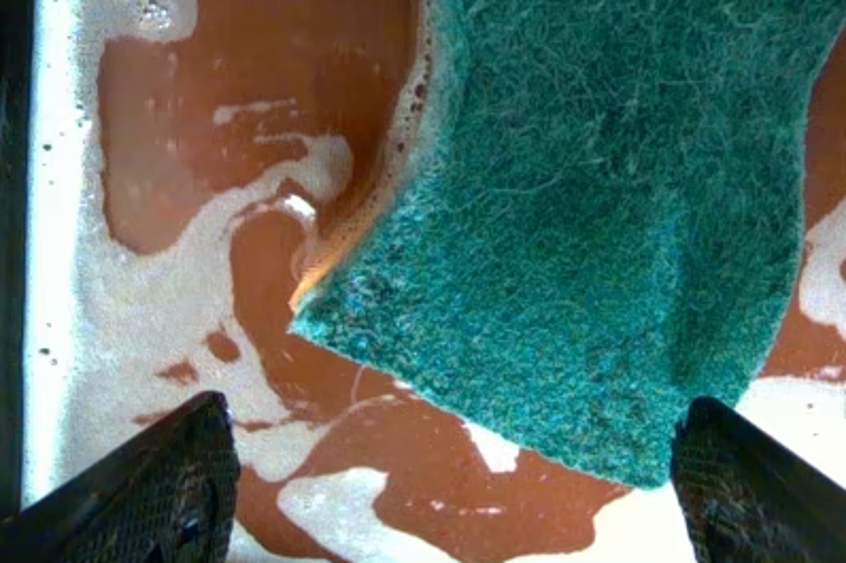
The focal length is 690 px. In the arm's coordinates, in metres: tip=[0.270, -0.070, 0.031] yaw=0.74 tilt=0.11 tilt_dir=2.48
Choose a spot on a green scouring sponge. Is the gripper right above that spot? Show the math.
Green scouring sponge: at (623, 124)
Where the gripper would land: (451, 388)
Gap right in the picture ≈ 0.022 m
Gap up in the picture ≈ 0.042 m
Picture right, in the arm's axes = (cos(yaw), sin(yaw)) = (cos(0.74), sin(0.74)) = (0.738, 0.674)
Picture up, in the arm's axes = (-sin(yaw), cos(yaw)) = (-0.674, 0.738)
Move = gap right * picture right + gap up * picture up = 0.022 * (0.738, 0.674) + 0.042 * (-0.674, 0.738) = (-0.012, 0.046) m
Goal = tip + move = (0.270, -0.070) + (-0.012, 0.046) = (0.258, -0.024) m
Distance to move = sqrt((-0.012)^2 + 0.046^2) = 0.048 m
Lined up (within 0.02 m)? 0.048 >= 0.02, so no
